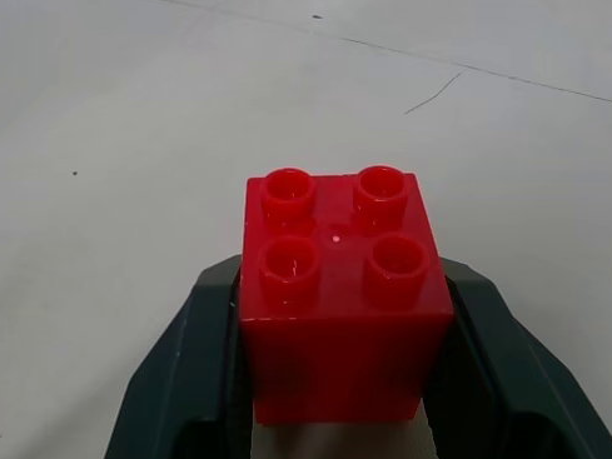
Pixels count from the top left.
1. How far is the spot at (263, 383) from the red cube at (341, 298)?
2.2 centimeters.
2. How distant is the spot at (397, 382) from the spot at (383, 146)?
9.8 centimeters.
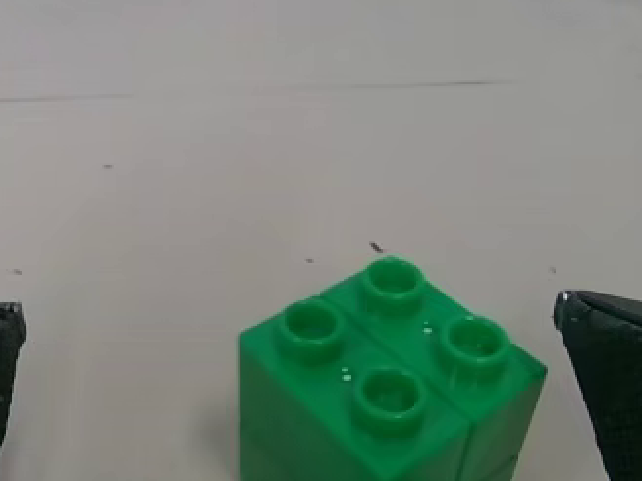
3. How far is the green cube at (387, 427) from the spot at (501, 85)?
18.3 centimeters.
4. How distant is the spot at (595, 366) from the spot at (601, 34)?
22.6 centimeters.
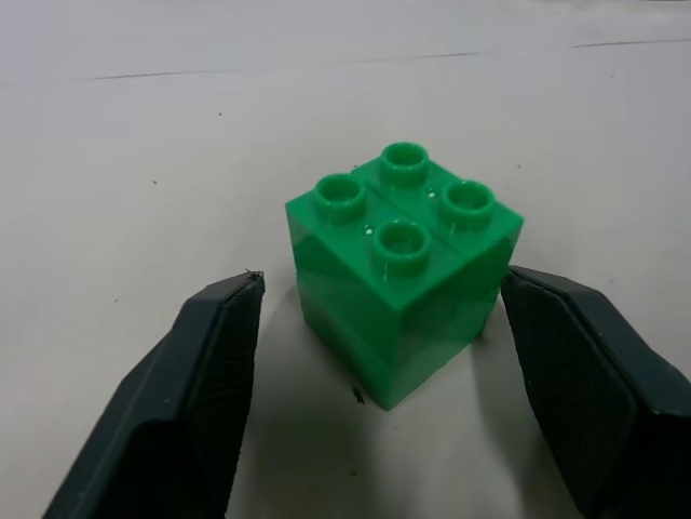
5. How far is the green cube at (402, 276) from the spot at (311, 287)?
2.6 centimeters.
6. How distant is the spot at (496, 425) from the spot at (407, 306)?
4.3 centimeters.
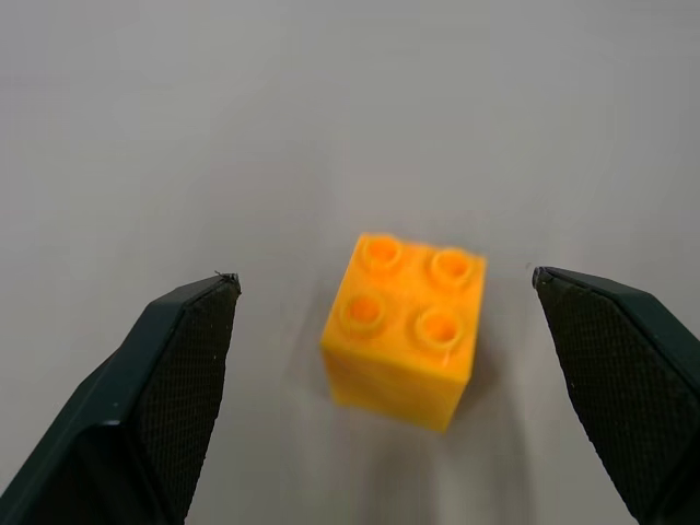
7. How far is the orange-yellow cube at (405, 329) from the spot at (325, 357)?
2.1 centimeters.
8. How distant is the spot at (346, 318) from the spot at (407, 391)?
2.4 centimeters.
